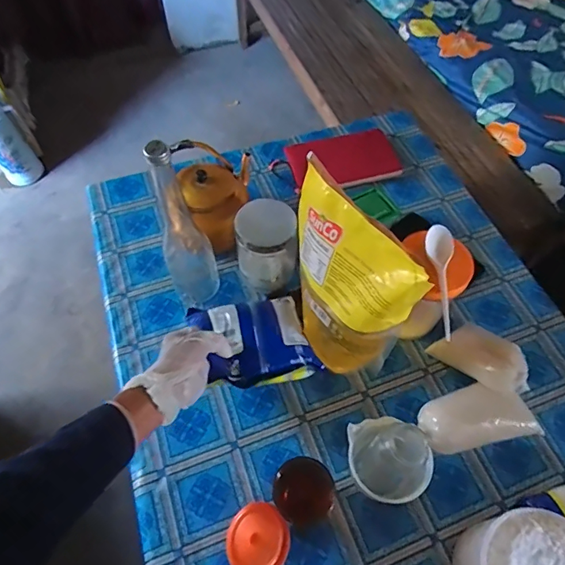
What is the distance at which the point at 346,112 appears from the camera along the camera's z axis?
1301 mm

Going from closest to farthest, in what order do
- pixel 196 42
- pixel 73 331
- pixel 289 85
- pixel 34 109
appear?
pixel 73 331 < pixel 34 109 < pixel 289 85 < pixel 196 42

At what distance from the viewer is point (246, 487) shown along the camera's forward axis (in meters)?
0.565

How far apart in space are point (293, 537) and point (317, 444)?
0.375 ft

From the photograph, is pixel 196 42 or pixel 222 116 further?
pixel 196 42

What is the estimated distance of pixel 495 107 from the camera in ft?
4.178

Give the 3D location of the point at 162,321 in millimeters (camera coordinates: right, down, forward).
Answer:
(-189, 62, 696)

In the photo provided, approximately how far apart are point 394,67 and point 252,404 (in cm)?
123.9

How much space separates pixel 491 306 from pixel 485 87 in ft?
2.962

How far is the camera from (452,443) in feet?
1.849

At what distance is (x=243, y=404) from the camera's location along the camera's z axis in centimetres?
62.1

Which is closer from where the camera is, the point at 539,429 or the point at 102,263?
the point at 539,429

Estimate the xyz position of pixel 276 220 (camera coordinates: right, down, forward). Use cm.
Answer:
(-0.8, -8.7, 62.0)

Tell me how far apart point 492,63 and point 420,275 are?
1237 mm

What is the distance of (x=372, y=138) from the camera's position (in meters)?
0.833

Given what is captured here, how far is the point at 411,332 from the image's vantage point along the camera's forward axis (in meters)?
0.657

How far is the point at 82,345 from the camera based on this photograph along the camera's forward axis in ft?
4.481

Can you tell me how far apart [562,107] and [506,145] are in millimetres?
168

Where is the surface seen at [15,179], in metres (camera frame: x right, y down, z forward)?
(-1.016, -0.391, 1.683)

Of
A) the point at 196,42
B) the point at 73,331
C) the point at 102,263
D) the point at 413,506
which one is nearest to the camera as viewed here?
the point at 413,506

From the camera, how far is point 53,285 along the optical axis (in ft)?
4.832

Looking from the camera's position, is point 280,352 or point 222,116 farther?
point 222,116

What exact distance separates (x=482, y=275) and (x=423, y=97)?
852 millimetres
